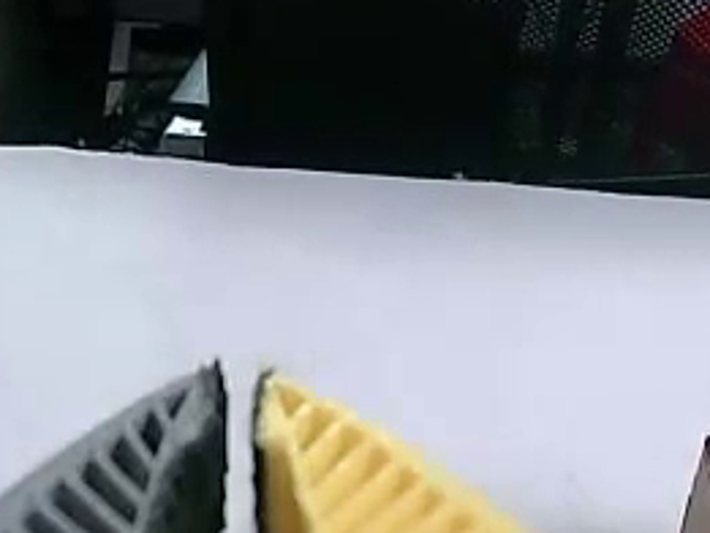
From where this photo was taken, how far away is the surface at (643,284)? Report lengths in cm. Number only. 51.4
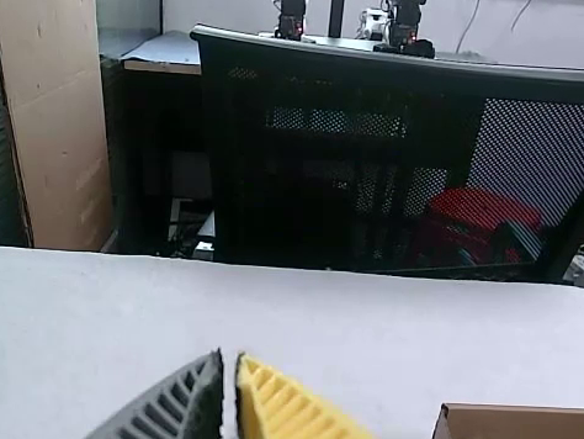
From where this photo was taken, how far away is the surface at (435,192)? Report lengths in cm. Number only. 75.6
